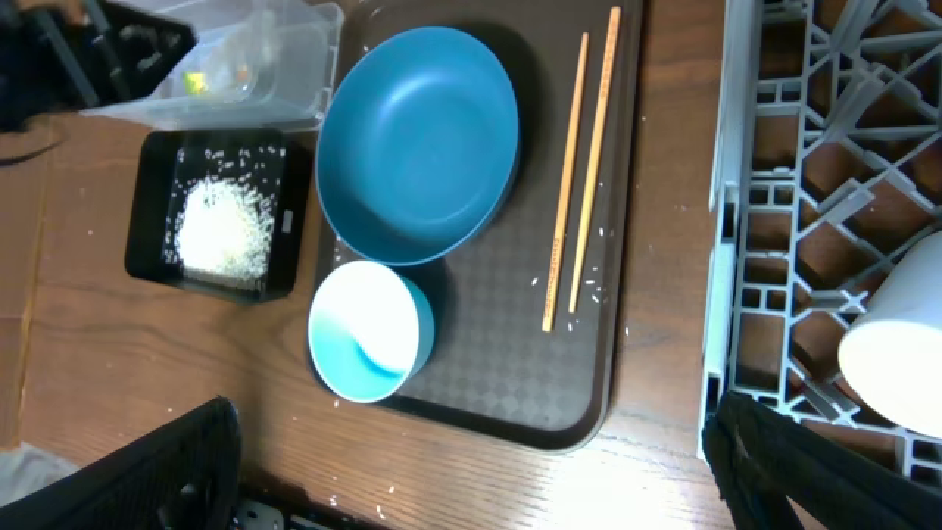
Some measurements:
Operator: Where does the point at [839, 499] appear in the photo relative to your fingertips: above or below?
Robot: below
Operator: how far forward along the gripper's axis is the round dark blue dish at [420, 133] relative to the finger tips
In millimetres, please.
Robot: about 380 millimetres
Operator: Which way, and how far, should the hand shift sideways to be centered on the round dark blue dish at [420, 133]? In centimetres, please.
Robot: left by 4.6 centimetres
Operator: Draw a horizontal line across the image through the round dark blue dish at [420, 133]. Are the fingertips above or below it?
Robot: below
